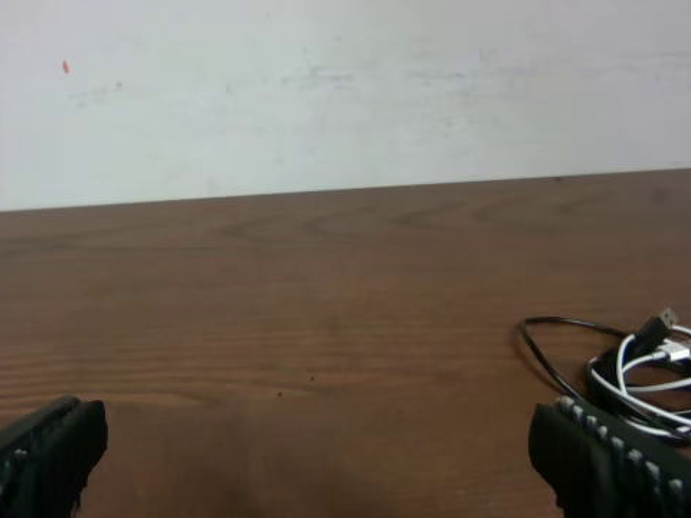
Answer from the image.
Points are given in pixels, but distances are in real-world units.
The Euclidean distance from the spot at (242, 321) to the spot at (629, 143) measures 580 mm.
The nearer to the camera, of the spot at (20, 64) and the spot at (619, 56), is the spot at (20, 64).
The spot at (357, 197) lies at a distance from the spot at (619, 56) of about 363 mm.
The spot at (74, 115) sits 518 mm from the camera.
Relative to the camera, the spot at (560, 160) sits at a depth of 644 mm.
